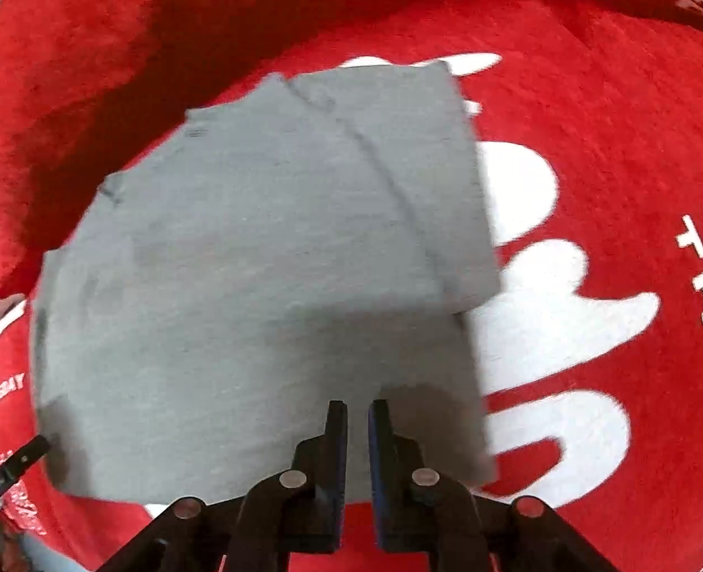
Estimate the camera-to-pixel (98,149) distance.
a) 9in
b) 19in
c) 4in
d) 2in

a) 9in

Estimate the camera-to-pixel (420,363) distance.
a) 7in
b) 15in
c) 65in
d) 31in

a) 7in

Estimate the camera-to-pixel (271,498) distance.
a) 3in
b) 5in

a) 3in

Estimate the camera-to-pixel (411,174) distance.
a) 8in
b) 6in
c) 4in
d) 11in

a) 8in

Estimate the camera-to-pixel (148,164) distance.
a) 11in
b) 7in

a) 11in

